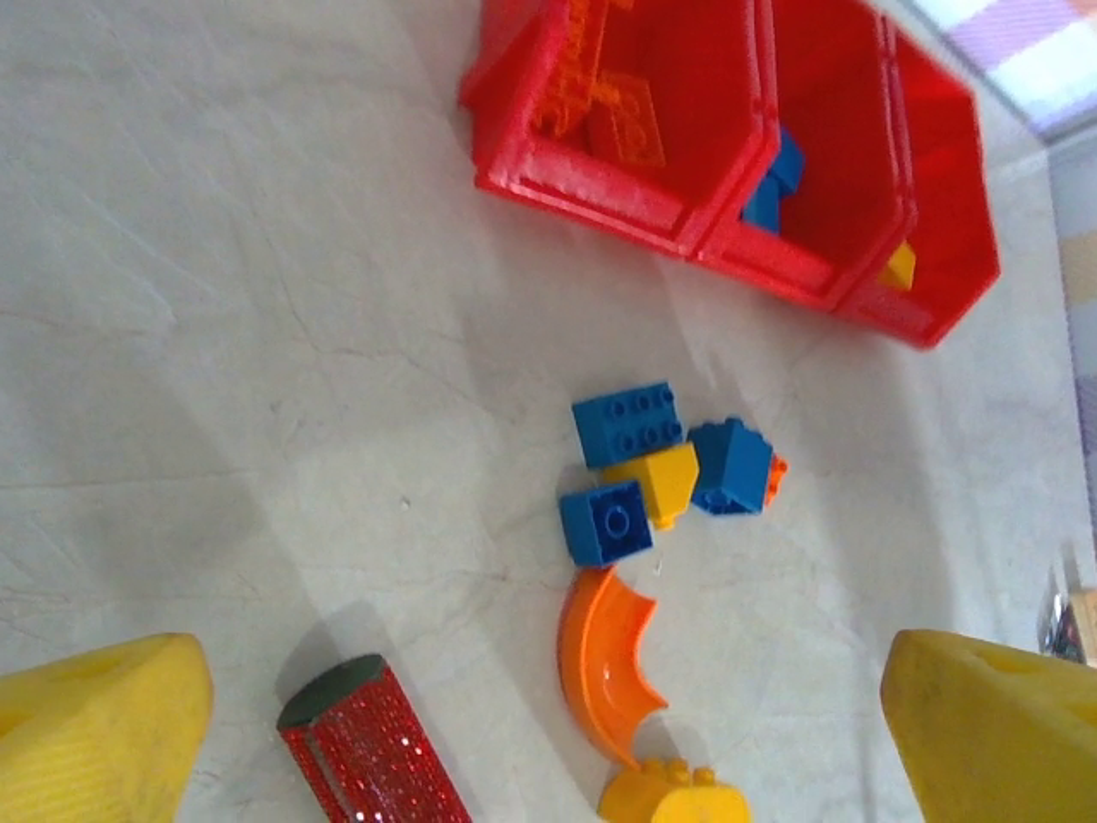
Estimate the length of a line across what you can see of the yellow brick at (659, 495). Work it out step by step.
Actual size ≈ 3.7 cm
Edge pixels: (645, 454), (671, 529)
Apparent size = sqrt((671 - 645)^2 + (529 - 454)^2) = 79 px
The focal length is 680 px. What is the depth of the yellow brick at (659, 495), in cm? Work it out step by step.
Distance = focal length * actual size / apparent size = 680 * 3.7 / 79 = 31.8 cm
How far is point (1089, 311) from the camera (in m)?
0.77
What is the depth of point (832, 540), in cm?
41.8
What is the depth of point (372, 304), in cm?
27.0
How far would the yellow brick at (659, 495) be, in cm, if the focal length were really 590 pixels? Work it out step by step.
Distance = focal length * actual size / apparent size = 590 * 3.7 / 79 = 27.6 cm
